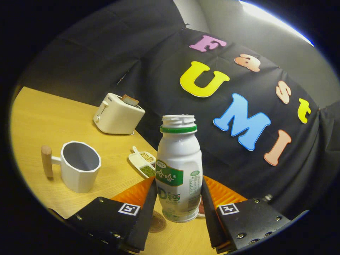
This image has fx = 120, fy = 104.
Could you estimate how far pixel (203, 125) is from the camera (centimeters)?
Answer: about 76.5 cm
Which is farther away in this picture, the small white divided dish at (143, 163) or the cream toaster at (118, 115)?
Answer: the cream toaster
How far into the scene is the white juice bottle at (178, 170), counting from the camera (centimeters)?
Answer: about 9.6 cm
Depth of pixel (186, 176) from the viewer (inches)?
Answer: about 3.8 in
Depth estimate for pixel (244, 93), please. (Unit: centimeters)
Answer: about 69.2 cm
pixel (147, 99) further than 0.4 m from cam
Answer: yes
